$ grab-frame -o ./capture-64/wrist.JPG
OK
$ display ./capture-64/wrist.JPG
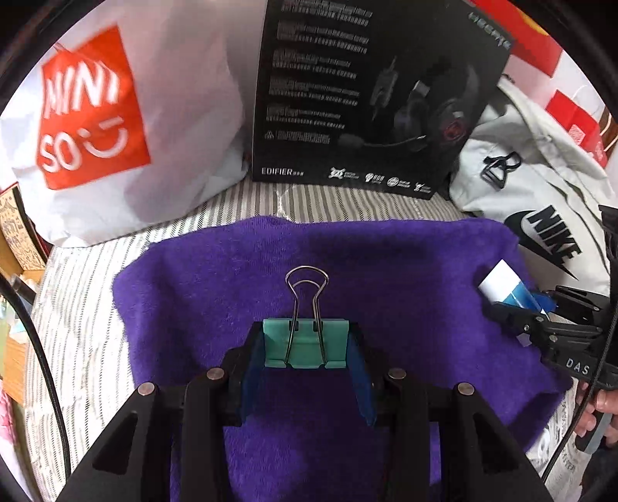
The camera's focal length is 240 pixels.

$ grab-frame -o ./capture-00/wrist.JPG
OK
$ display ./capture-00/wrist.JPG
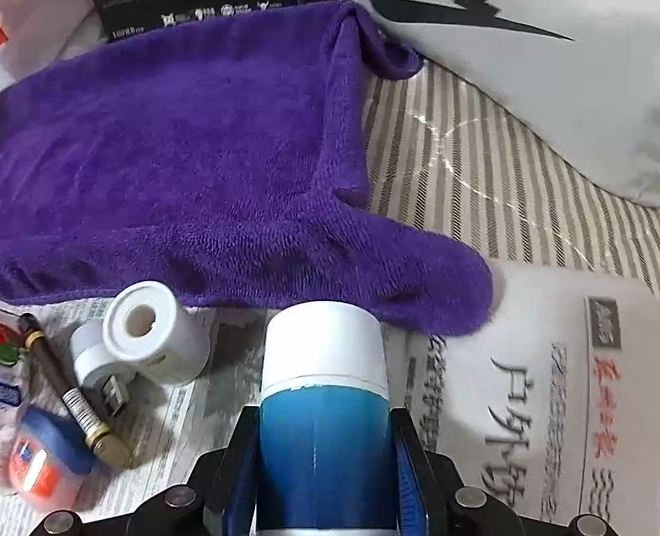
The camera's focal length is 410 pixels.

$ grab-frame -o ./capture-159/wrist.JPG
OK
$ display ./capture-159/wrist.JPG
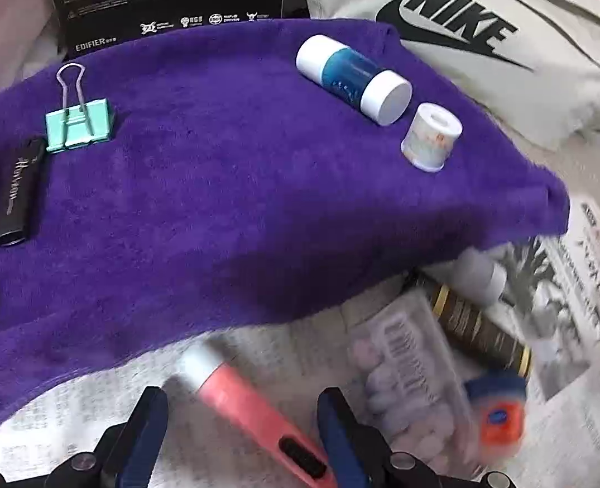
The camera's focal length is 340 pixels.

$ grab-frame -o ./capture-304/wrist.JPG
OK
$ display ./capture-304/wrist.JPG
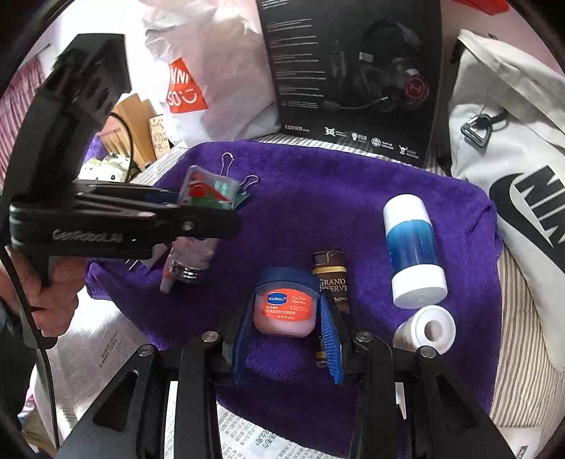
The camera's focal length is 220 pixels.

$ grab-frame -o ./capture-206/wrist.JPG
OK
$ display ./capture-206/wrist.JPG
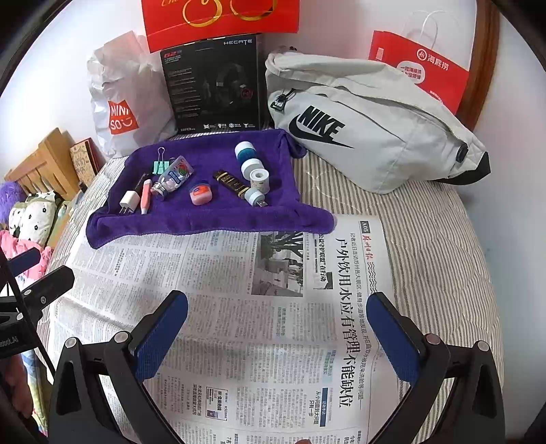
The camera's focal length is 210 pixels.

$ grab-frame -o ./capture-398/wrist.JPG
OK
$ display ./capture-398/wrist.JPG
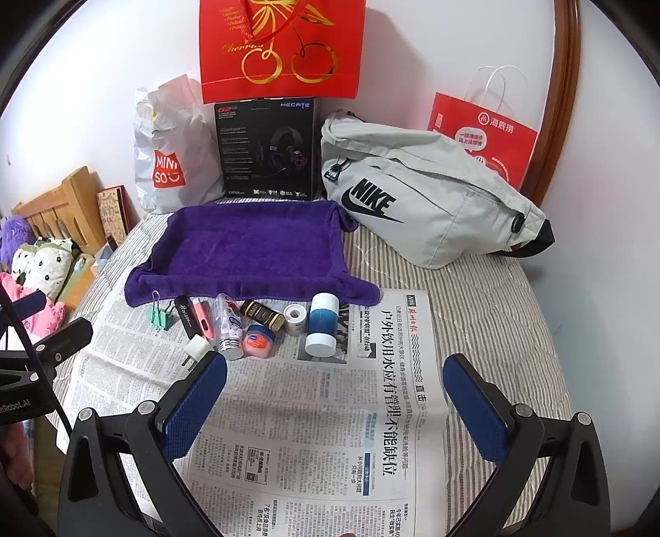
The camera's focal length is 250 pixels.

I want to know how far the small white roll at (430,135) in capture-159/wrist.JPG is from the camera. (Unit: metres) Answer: ~0.181 m
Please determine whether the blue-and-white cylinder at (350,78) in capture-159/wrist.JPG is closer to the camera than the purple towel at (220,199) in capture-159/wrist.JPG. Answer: No
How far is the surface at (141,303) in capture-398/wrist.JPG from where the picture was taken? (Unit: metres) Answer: ~0.325 m
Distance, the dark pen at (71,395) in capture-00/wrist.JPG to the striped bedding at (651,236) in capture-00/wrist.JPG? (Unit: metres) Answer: ~0.268 m
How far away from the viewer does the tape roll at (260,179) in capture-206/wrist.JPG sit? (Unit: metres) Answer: ~0.296 m
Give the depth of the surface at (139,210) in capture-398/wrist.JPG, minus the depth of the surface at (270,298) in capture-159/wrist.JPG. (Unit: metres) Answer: 0.572 m
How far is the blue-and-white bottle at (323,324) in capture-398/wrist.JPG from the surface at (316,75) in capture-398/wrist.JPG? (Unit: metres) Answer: ~0.408 m
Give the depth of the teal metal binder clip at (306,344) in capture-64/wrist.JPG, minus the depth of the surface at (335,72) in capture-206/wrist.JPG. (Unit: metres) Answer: -0.165 m
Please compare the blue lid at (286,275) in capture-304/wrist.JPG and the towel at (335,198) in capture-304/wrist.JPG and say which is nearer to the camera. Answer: The blue lid
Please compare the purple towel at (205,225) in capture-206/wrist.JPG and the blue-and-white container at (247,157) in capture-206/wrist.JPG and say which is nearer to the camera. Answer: The purple towel
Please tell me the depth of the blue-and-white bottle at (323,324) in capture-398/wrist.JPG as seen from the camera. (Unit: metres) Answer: ~0.294 m
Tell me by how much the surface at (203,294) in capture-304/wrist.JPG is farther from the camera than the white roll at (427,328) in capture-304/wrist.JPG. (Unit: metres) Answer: ~0.064 m
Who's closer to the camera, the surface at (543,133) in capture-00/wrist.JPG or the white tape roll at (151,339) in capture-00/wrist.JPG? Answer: The white tape roll at (151,339) in capture-00/wrist.JPG
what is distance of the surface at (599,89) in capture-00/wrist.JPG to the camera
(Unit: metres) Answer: ~0.143 m
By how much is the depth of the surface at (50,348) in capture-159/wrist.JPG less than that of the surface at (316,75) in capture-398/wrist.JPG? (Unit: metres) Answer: 0.249 m
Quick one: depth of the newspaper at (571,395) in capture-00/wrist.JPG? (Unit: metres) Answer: ~0.116 m
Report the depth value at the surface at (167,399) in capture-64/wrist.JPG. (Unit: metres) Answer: ~0.064 m
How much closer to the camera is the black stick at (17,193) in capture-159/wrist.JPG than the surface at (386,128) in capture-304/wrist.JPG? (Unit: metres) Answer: 0.074 m
